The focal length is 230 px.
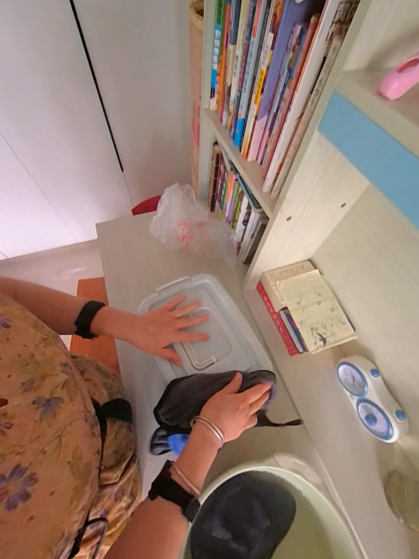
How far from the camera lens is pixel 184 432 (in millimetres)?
408

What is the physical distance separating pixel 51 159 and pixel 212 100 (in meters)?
1.101

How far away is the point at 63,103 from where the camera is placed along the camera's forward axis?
1069 millimetres

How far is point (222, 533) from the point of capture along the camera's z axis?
0.408 meters

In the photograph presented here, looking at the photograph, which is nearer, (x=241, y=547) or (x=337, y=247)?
(x=241, y=547)

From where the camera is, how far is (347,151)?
0.249m

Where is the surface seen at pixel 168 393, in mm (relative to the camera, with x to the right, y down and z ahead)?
(-74, 205, 412)

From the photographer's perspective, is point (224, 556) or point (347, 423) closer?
point (224, 556)

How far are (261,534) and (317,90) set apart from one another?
2.308 ft

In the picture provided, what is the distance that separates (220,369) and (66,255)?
1580mm

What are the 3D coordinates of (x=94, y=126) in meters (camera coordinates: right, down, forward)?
(-0.572, -0.763, 1.132)

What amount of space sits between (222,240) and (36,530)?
62.1cm

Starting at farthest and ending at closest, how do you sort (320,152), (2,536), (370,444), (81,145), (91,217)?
(91,217), (81,145), (370,444), (320,152), (2,536)

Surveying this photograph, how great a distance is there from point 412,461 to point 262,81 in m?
0.816

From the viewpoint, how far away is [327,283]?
0.608 meters

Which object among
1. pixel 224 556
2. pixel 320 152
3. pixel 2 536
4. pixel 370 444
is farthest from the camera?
pixel 370 444

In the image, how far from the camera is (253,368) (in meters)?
0.451

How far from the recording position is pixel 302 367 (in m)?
0.596

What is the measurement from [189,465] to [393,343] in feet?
1.510

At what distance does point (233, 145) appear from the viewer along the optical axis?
1.747ft

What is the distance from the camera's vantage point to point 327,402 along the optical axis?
0.562m

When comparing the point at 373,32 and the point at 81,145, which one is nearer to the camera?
the point at 373,32

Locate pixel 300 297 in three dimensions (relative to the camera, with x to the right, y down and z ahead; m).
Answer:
(0.233, 0.047, 0.581)
